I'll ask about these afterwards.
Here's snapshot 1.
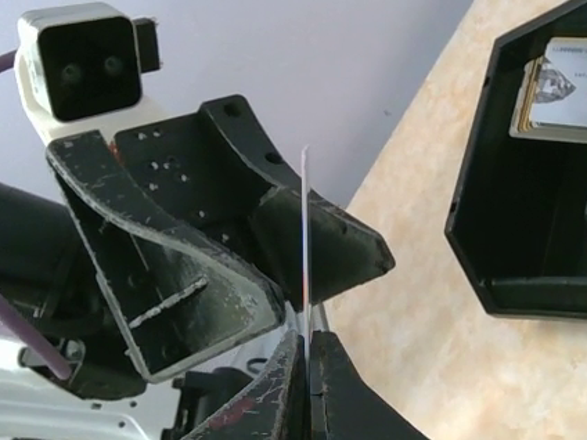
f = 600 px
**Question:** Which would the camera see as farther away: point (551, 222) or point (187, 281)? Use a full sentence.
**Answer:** In terms of distance to the camera, between point (551, 222) and point (187, 281) the larger belongs to point (551, 222).

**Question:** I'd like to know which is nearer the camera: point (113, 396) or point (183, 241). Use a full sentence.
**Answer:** Between point (113, 396) and point (183, 241), the one more in the foreground is point (183, 241).

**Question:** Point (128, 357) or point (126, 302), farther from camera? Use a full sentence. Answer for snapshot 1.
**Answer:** Of the two, point (128, 357) and point (126, 302), the farther is point (128, 357).

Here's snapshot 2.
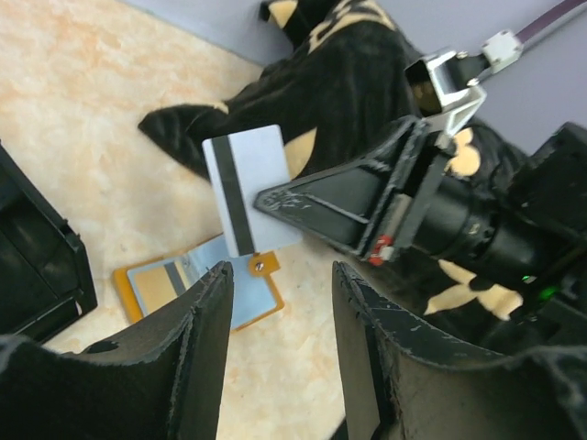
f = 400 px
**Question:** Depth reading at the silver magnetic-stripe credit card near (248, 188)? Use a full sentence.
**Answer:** From the viewpoint of this photo, the silver magnetic-stripe credit card near (248, 188) is 27.7cm away.

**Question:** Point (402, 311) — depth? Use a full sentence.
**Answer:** The distance between the lens and point (402, 311) is 9.9cm.

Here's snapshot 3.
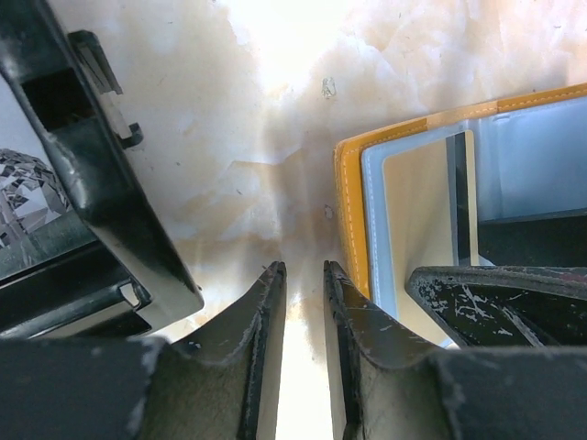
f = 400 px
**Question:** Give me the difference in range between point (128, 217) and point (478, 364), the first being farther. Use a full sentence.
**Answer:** The front-to-back separation from point (478, 364) back to point (128, 217) is 2.9cm.

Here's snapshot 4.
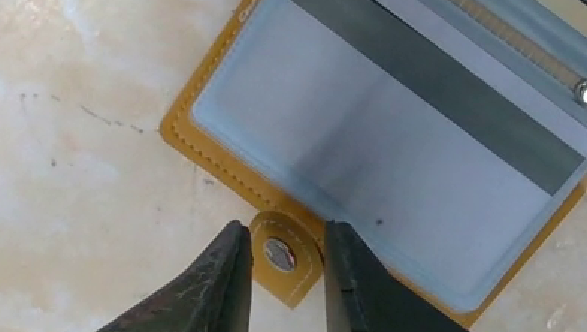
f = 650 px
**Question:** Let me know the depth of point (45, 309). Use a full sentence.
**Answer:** Point (45, 309) has a depth from the camera of 20.5cm.

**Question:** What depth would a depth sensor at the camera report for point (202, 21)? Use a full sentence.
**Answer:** Looking through the camera, point (202, 21) is about 18.0cm away.

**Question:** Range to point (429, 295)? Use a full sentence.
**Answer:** The depth of point (429, 295) is 18.0cm.

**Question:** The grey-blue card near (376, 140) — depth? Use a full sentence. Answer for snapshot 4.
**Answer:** The grey-blue card near (376, 140) sits 17.0cm from the camera.

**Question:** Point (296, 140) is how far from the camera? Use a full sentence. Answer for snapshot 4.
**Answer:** In camera coordinates, point (296, 140) has a depth of 17.6cm.

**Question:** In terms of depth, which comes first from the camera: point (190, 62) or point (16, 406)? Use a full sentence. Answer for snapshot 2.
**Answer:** Between point (190, 62) and point (16, 406), the one that comes first in depth is point (16, 406).

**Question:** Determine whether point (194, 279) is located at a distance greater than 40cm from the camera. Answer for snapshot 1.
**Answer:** no

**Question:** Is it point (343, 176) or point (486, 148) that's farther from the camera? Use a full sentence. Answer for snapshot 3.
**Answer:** Of point (343, 176) and point (486, 148), the one sitting further away is point (486, 148).

